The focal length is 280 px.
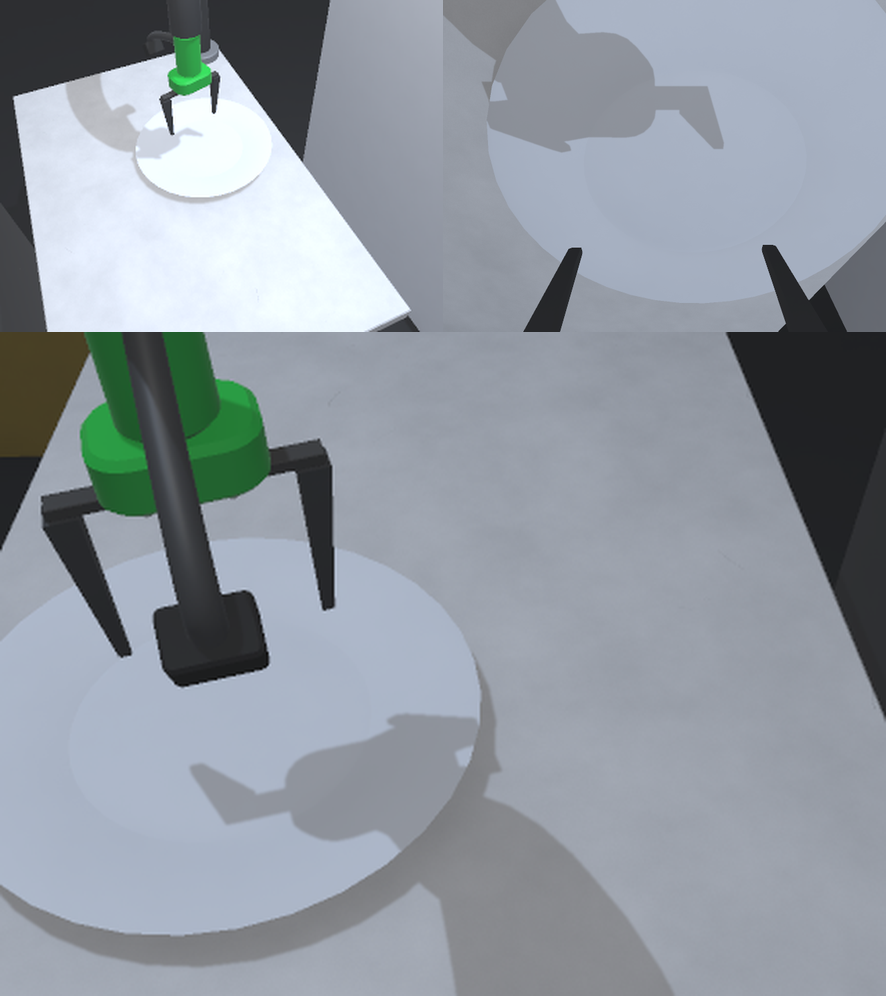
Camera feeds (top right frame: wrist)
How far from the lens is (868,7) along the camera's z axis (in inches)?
4.83

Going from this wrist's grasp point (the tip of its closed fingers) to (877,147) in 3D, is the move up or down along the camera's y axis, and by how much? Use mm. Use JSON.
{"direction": "up", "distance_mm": 53}

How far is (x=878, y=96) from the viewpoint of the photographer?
14.7cm

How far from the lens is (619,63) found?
149 millimetres

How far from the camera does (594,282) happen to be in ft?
0.911

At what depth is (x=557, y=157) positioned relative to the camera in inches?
7.28

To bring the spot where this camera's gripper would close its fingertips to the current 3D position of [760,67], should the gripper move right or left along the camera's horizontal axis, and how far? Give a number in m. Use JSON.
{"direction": "right", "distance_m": 0.048}

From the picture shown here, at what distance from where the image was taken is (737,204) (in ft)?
0.680

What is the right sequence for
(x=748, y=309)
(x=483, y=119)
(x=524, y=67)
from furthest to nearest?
(x=748, y=309) → (x=483, y=119) → (x=524, y=67)

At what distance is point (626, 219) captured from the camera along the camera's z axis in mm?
221

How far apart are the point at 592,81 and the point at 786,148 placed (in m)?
0.127

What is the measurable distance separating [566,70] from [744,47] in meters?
0.095

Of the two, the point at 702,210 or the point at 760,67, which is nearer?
the point at 760,67

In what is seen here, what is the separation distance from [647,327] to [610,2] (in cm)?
33.2

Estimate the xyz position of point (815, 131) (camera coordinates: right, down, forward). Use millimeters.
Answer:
(93, -21, 169)

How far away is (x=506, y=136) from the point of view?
0.170 metres

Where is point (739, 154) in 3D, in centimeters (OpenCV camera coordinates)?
(5.0, -0.8, 18.2)

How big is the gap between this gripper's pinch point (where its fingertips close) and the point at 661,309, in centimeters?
19.9

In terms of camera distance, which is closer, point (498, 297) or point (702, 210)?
point (702, 210)

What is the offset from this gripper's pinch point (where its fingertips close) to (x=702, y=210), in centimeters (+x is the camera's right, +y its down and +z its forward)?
(2.5, -0.8, 7.3)

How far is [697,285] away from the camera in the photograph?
25.1 cm

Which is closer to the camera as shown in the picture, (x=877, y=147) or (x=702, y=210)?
(x=877, y=147)

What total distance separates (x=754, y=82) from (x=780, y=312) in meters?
0.257

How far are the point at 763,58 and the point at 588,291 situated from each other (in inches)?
10.58

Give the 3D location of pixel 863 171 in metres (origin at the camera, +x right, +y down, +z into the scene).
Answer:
(0.127, 0.004, 0.176)

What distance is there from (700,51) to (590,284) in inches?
9.63

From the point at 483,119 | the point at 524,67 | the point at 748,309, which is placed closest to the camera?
the point at 524,67
